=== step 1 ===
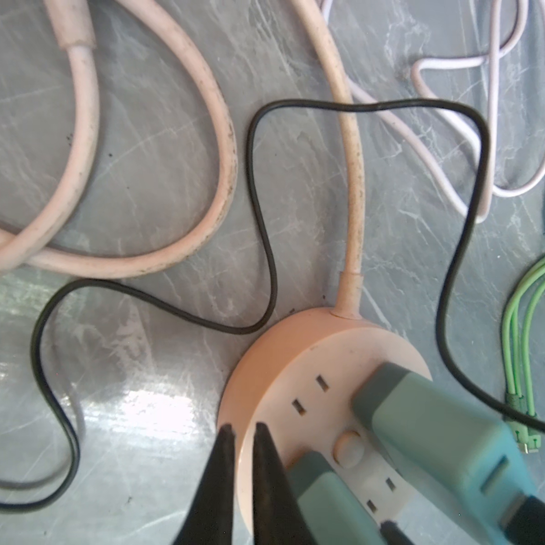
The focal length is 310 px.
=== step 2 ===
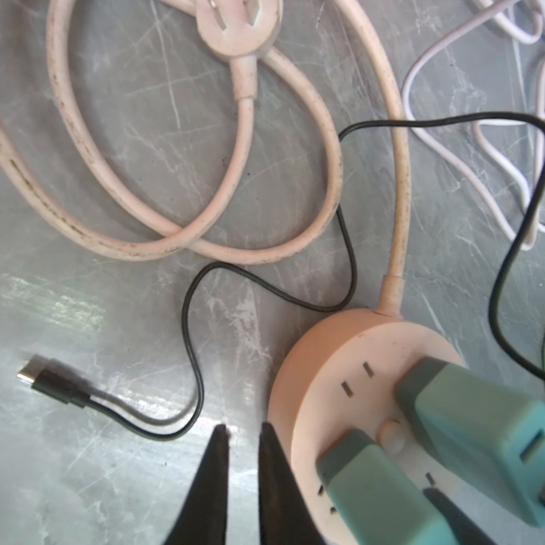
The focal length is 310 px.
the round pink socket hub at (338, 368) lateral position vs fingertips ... Right 4.1 cm.
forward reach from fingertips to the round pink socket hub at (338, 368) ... 3.7 cm.
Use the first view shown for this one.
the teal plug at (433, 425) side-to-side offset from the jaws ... Right 6.0 cm.
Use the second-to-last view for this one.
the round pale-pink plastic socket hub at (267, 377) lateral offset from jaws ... Right 1.0 cm.
